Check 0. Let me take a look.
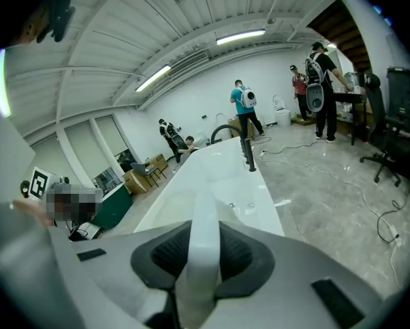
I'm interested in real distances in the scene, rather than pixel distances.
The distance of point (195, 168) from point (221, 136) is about 2.10 meters.
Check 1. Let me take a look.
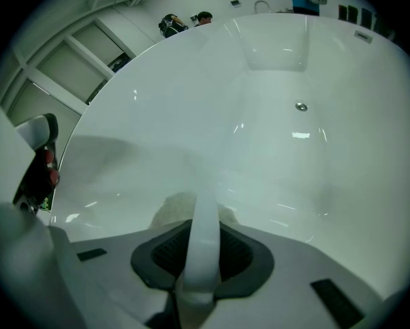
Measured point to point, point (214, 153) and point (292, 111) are 0.45 meters apart.
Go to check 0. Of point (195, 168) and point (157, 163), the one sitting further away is point (157, 163).
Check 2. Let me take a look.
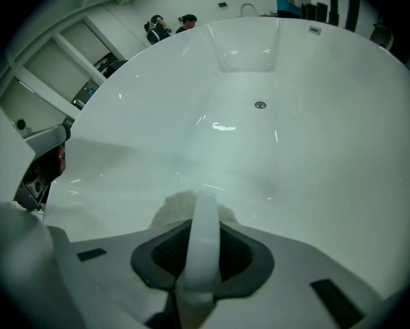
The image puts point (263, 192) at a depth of 0.34 meters.
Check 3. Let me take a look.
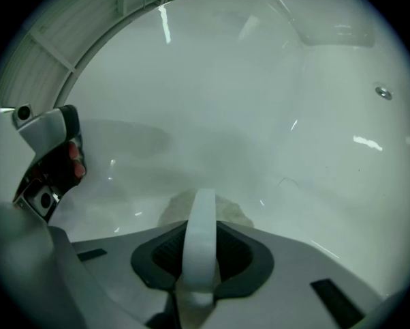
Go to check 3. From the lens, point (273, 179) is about 0.22 meters away.
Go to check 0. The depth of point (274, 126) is 2.90 meters.
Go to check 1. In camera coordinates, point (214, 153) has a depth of 0.41 meters.
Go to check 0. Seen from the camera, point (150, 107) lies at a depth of 3.58 meters.
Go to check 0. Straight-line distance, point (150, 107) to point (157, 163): 2.38 meters.
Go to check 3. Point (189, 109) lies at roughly 0.20 meters from the camera.
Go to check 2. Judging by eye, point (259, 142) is 0.43 meters from the camera.
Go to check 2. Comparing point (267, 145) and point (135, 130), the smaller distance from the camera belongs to point (135, 130).
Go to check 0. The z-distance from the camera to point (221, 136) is 3.18 meters.
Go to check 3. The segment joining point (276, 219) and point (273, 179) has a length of 0.09 meters.
